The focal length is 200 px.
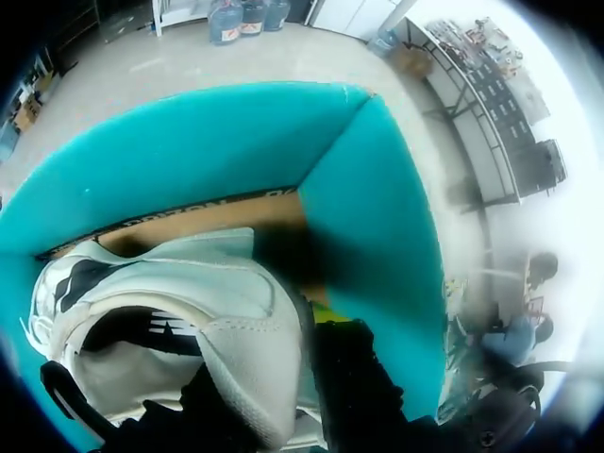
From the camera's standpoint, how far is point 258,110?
0.075 m

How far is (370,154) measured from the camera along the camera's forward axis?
0.097 meters

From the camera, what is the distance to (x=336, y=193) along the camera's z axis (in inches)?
5.56

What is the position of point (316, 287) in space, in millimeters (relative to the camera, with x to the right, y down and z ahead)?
(22, 64, 208)

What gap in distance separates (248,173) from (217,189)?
1.26 inches

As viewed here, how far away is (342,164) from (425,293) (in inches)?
3.67

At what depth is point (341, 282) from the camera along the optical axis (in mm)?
170

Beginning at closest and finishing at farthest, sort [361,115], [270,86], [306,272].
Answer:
[270,86] → [361,115] → [306,272]

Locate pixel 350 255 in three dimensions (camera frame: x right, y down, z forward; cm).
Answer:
(4.1, 2.1, 14.6)

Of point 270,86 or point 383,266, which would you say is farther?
point 383,266

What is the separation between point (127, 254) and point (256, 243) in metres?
0.147

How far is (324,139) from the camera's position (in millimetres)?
115

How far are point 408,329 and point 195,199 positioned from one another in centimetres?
18.6

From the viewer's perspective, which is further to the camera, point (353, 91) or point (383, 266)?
point (383, 266)

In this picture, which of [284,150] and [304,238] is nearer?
[284,150]

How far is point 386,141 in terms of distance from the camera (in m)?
0.084

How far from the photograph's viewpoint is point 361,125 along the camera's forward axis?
0.311ft

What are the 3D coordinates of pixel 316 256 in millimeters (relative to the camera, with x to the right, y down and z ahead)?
(22, 30, 209)

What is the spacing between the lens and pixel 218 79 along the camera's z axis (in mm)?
220

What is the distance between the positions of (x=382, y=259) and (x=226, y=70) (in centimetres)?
32.9

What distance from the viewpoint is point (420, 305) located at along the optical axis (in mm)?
86

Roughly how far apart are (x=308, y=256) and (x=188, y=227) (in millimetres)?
128

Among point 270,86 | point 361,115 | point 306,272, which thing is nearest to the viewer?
point 270,86
